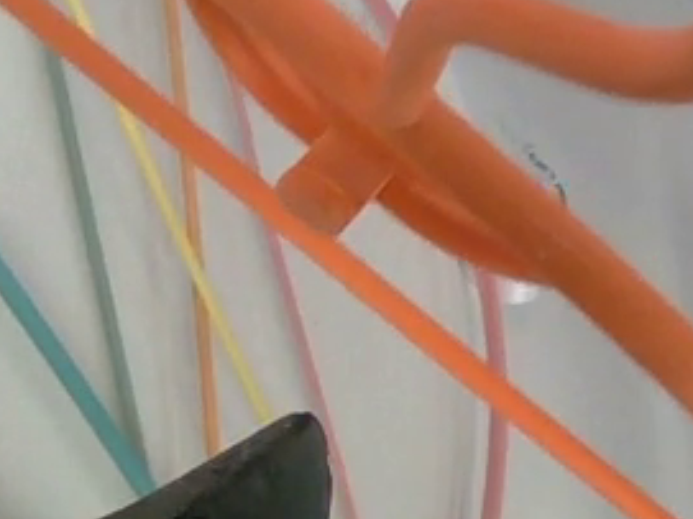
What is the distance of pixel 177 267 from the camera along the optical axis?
0.459m

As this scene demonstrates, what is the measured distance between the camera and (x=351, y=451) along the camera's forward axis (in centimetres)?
48.3

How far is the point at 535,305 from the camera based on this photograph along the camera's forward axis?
587 mm

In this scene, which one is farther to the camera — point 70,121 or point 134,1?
point 134,1

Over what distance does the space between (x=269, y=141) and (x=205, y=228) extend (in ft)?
0.185

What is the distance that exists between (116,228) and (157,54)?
3.15 inches

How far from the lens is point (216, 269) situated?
0.470 metres

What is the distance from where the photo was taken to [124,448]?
15.89 inches

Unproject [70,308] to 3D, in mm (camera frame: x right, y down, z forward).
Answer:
(-93, 18, 425)

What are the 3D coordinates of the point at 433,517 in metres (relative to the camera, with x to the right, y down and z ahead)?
(0.040, 0.117, 0.500)

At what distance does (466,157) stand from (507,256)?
0.052 ft

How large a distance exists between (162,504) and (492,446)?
431 mm

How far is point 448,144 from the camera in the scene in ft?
0.450

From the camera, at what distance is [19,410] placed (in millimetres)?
404

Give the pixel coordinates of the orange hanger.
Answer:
(315,21)

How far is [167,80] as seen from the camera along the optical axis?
1.578ft
